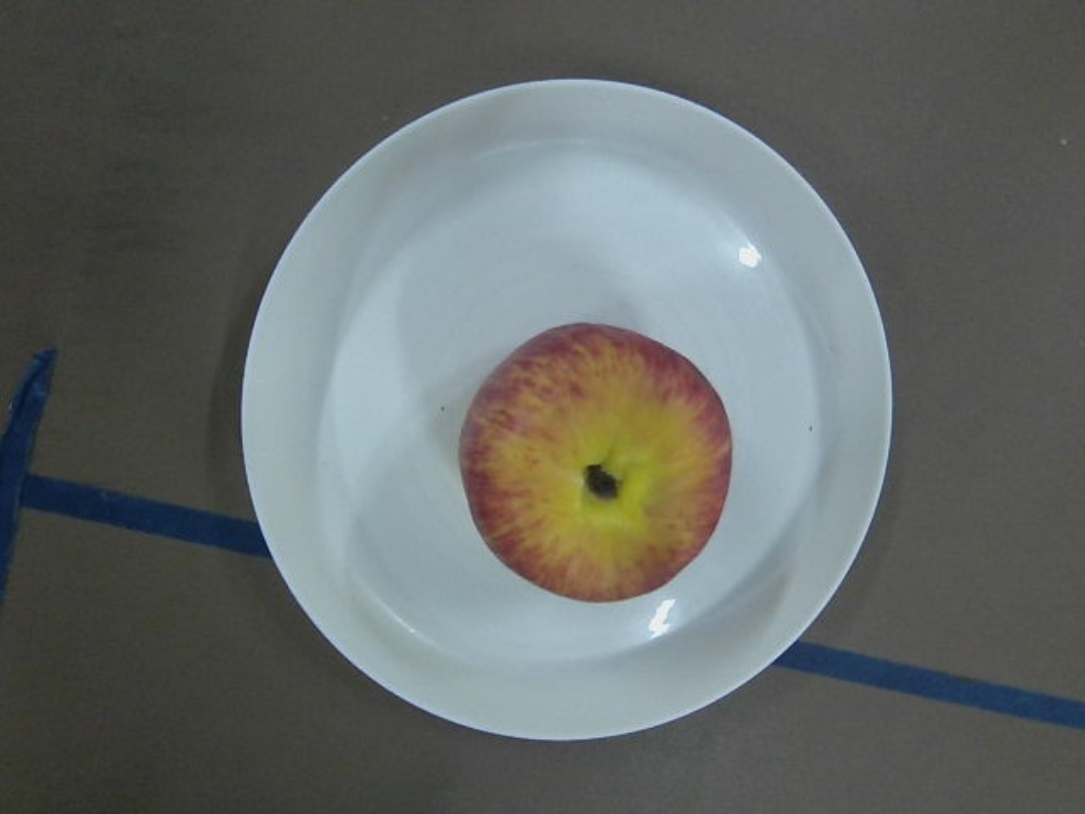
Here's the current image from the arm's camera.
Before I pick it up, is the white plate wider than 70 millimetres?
Yes
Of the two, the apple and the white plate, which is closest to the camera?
The apple
